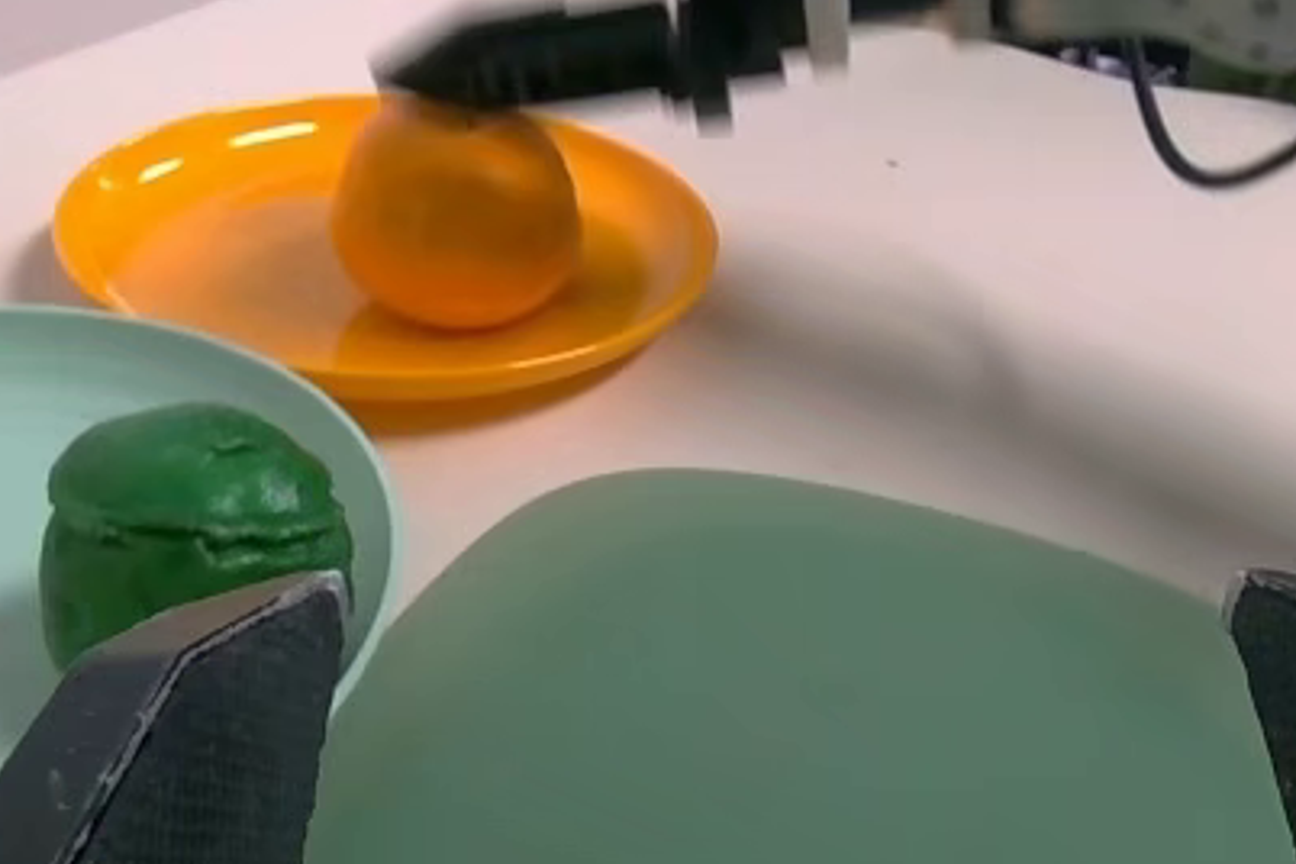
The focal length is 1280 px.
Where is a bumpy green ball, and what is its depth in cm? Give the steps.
Position in the image: (182, 501)
Edges: (42, 558), (320, 465)
Size in the image = sqrt((320 - 42)^2 + (558 - 465)^2) = 293 px
Physical size: about 5.0 cm
Depth = focal length * physical size / size in the image = 1280 * 5.0 / 293 = 21.8 cm
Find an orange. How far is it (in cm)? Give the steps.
Position in the image: (456, 211)
Edges: (333, 200), (582, 235)
Size in the image = sqrt((582 - 333)^2 + (235 - 200)^2) = 251 px
Physical size: about 7.0 cm
Depth = focal length * physical size / size in the image = 1280 * 7.0 / 251 = 35.7 cm
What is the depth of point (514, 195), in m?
0.345
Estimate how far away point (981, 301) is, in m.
0.426
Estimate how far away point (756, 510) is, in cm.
31.6
